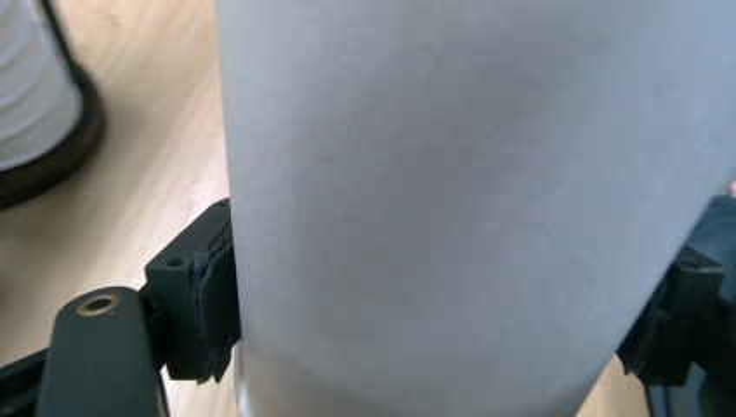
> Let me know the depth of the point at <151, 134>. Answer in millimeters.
207 millimeters.
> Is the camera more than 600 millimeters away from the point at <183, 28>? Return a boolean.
False
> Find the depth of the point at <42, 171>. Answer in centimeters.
It's about 17.1 centimeters away.
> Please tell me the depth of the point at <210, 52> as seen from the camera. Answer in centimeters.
The point at <210, 52> sits about 24.8 centimeters away.
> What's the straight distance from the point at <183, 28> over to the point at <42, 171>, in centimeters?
Around 13.5 centimeters.
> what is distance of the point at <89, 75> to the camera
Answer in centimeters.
It's about 20.1 centimeters away.
